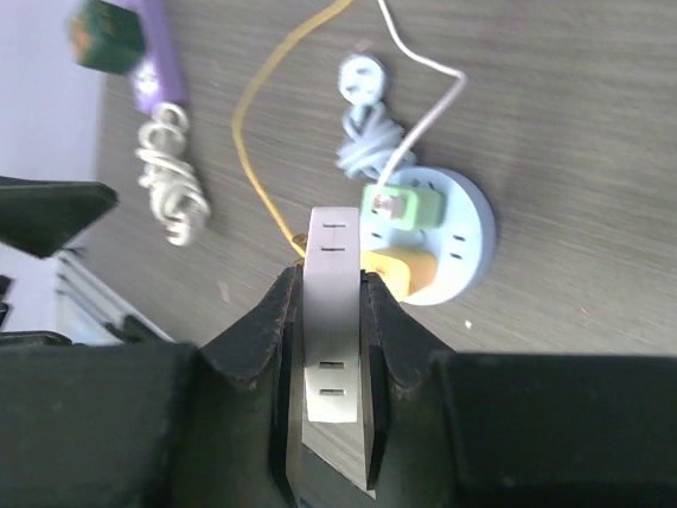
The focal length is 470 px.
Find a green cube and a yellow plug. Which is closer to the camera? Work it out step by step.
Green cube: at (107, 32), depth ~ 47.4 cm
Yellow plug: at (407, 271), depth ~ 29.5 cm
Compare the depths: 29.5 < 47.4
Closer to the camera: yellow plug
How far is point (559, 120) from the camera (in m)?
0.30
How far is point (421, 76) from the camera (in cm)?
35.5
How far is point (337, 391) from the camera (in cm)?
14.3
